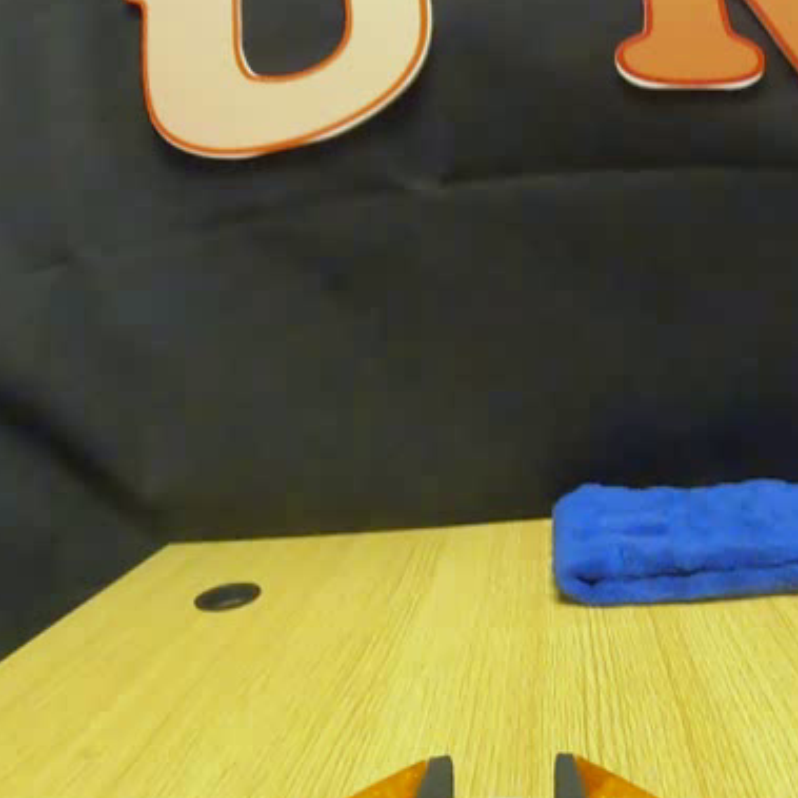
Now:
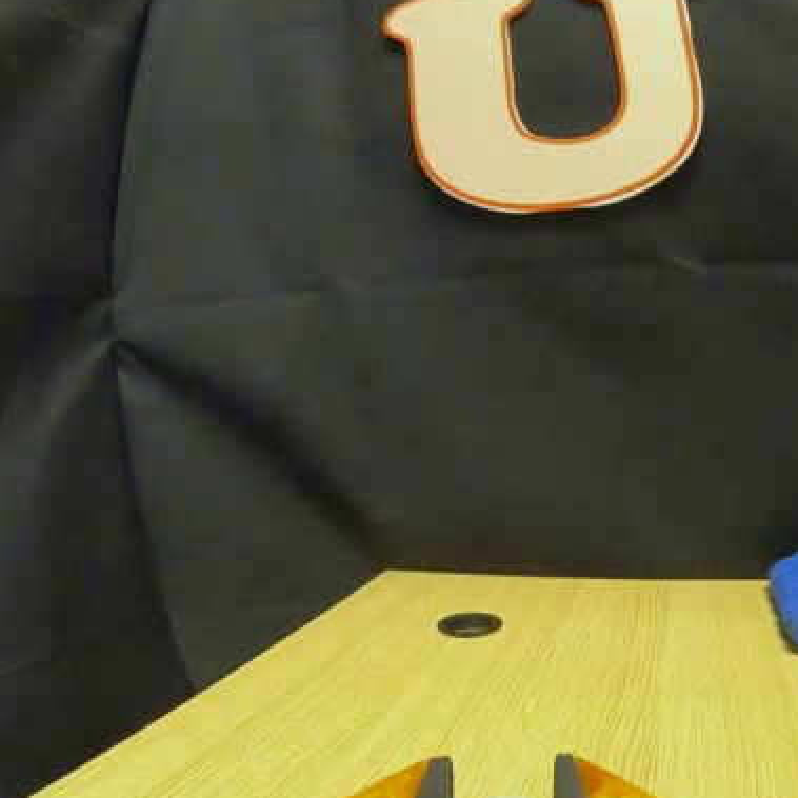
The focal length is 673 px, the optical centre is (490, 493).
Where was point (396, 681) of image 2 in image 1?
[136, 664]
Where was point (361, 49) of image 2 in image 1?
[107, 18]
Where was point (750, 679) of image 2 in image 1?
[505, 637]
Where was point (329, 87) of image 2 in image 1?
[73, 59]
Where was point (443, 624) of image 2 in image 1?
[202, 598]
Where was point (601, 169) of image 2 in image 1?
[327, 100]
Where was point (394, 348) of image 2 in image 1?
[133, 314]
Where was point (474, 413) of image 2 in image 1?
[219, 373]
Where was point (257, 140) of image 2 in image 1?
[0, 121]
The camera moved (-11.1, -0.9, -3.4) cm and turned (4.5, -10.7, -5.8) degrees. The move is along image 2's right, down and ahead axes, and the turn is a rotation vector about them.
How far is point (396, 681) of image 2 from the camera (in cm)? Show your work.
Same point in image 1: (136, 664)
Lens distortion: too large to triangulate
Estimated depth ≈ 47.0 cm
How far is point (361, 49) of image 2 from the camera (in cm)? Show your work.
Same point in image 1: (107, 18)
Lens distortion: too large to triangulate
Estimated depth ≈ 54.1 cm
